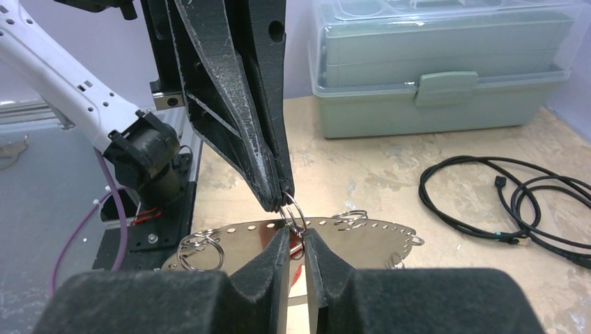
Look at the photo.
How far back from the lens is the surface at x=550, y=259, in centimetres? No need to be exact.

~39 centimetres.

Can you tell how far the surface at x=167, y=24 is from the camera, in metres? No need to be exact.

~0.14 metres.

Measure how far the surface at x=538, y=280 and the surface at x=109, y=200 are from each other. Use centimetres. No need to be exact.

~64 centimetres.

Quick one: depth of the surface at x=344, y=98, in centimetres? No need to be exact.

~50 centimetres.

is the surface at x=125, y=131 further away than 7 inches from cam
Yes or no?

Yes.

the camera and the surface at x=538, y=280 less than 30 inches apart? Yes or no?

Yes.

